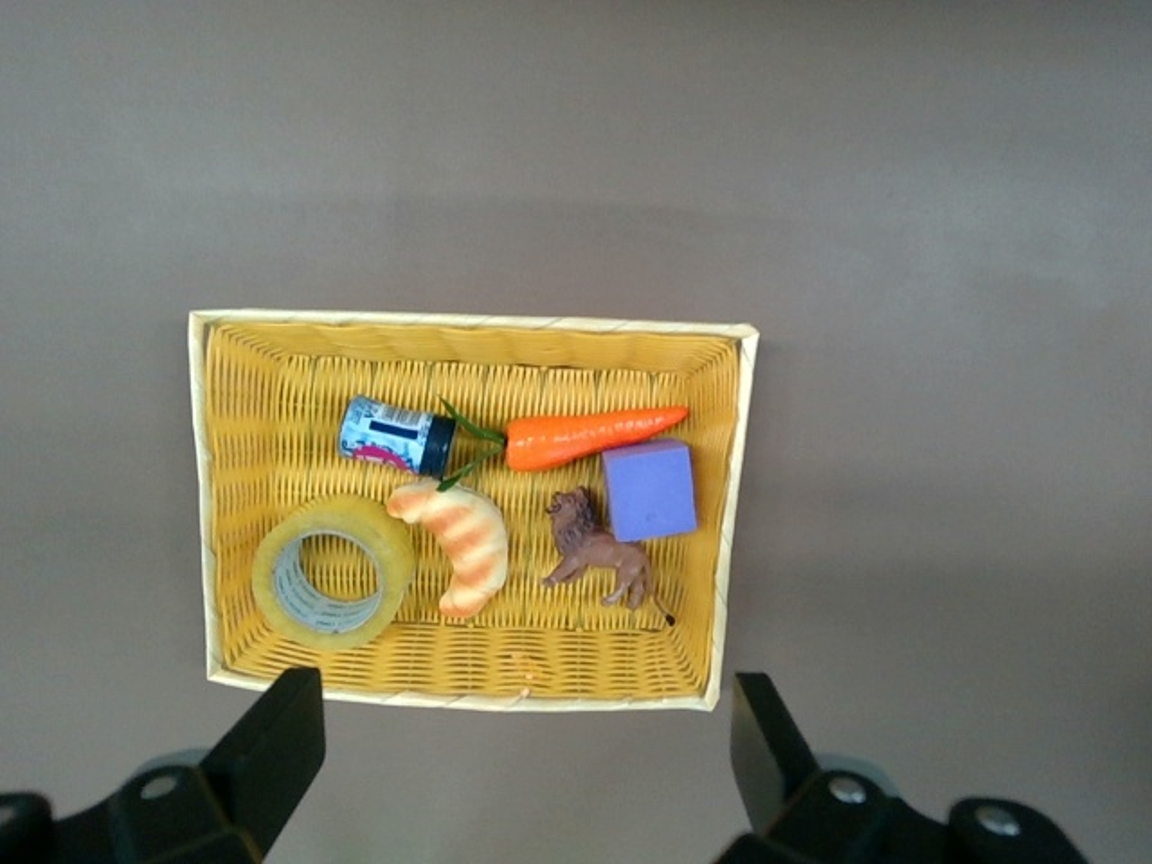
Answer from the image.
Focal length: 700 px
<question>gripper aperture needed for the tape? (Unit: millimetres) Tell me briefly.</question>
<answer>For the tape, the width is 109 millimetres.</answer>
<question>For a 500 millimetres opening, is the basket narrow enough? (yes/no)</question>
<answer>Yes.</answer>
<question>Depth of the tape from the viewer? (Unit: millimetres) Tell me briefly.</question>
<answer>The z-distance from the camera to the tape is 536 millimetres.</answer>
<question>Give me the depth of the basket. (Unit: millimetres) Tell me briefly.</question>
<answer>The camera is separated from the basket by 540 millimetres.</answer>
